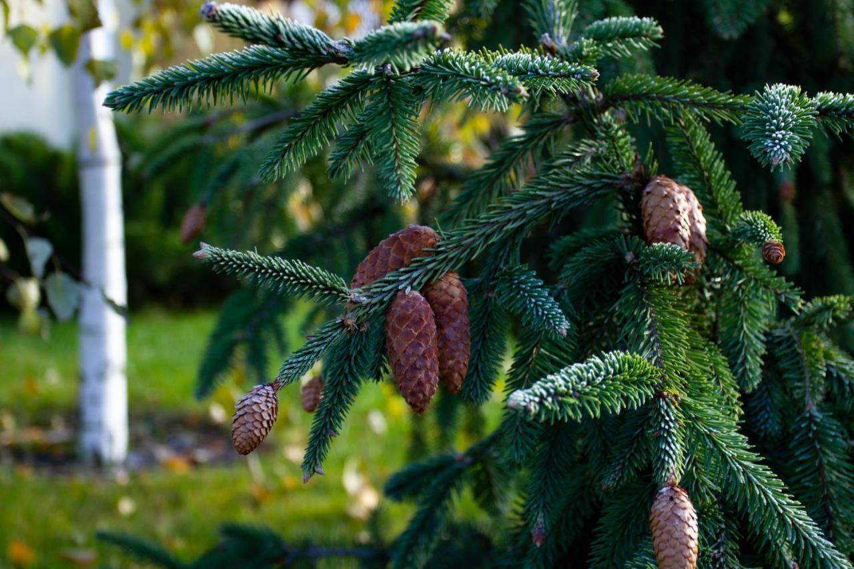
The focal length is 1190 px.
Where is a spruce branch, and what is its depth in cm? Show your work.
Location: (500, 228)
Endpoints: (359, 303), (621, 174)
Size in pixels = sqrt((621 - 359)**2 + (303 - 174)**2) = 292 px
Real size ~ 22.0 cm
Depth = focal length * real size / size in pixels = 1190 * 22.0 / 292 = 89.7 cm
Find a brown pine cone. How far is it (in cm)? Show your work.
Location: (451, 328)
Endpoints: (446, 273), (455, 392)
Size in pixels = sqrt((455 - 446)**2 + (392 - 273)**2) = 119 px
Real size ~ 8.4 cm
Depth = focal length * real size / size in pixels = 1190 * 8.4 / 119 = 84.0 cm
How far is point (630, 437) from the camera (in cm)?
86.0
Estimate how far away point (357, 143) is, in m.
0.838
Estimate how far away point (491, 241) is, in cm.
88.5
